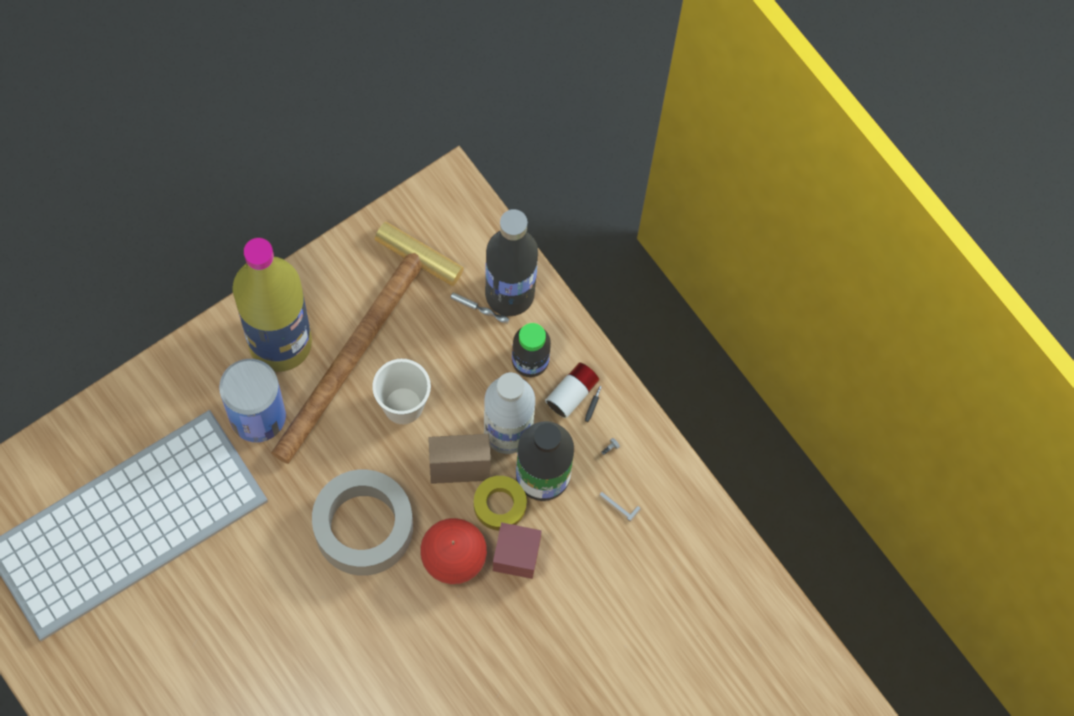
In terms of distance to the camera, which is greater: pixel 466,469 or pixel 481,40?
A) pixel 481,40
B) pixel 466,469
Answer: A
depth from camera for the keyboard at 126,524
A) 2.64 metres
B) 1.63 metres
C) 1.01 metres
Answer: A
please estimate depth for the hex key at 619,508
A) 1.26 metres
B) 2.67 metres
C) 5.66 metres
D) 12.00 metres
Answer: B
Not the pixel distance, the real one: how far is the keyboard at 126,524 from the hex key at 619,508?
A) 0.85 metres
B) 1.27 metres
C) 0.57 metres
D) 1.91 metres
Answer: C
